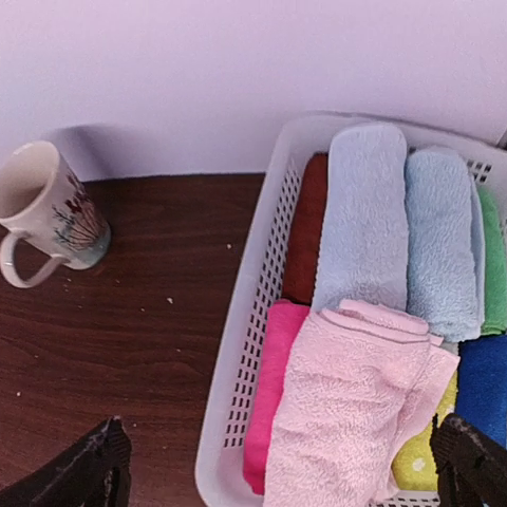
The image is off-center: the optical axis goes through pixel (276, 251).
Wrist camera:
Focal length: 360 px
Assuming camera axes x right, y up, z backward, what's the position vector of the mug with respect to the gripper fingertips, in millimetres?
-205, 95, -179
